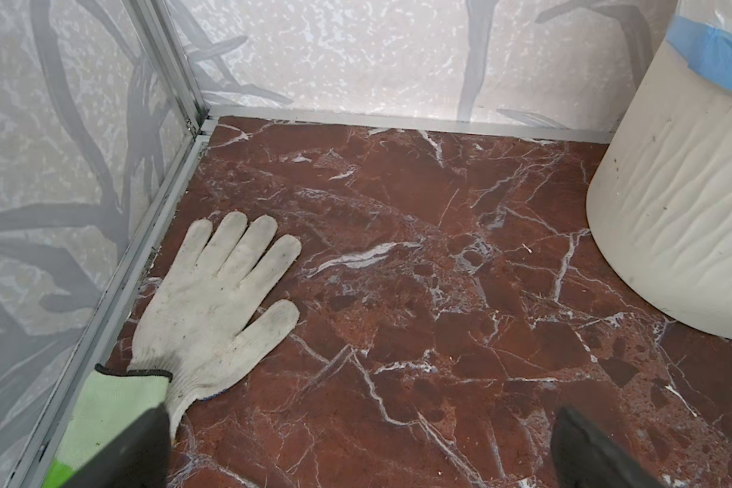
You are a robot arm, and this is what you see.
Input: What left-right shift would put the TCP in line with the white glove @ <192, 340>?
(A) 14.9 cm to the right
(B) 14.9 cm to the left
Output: (B) 14.9 cm to the left
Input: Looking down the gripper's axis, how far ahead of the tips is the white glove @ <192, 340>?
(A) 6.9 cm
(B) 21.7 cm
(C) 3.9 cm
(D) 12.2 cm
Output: (B) 21.7 cm
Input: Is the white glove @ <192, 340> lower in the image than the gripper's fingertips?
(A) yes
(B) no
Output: (B) no
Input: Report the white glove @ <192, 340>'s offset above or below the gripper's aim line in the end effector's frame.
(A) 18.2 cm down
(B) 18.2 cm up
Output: (A) 18.2 cm down
